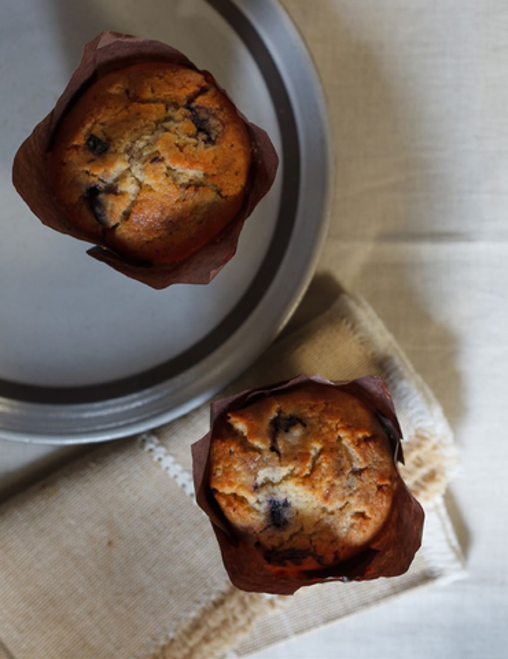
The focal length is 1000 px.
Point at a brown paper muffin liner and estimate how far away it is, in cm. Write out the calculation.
Location: (54, 213)
Opposite edges: (62, 95), (229, 257)
Apparent size = √((229 − 62)² + (257 − 95)²) = 233 px
Physical size ≈ 8.0 cm
Distance = focal length × physical size / apparent size = 1000 × 8.0 / 233 = 34.3 cm
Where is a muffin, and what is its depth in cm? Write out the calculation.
Location: (147, 164)
Opposite edges: (65, 89), (235, 243)
Apparent size = √((235 − 65)² + (243 − 89)²) = 229 px
Physical size ≈ 7.8 cm
Distance = focal length × physical size / apparent size = 1000 × 7.8 / 229 = 34.1 cm
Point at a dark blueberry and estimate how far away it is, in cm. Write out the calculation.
Location: (96, 205)
Opposite edges: (89, 187), (105, 225)
Apparent size = √((105 − 89)² + (225 − 187)²) = 41 px
Physical size ≈ 1.4 cm
Distance = focal length × physical size / apparent size = 1000 × 1.4 / 41 = 34.1 cm
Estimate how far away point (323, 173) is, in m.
0.370
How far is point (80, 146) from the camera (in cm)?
33.7
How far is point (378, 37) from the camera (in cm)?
39.4
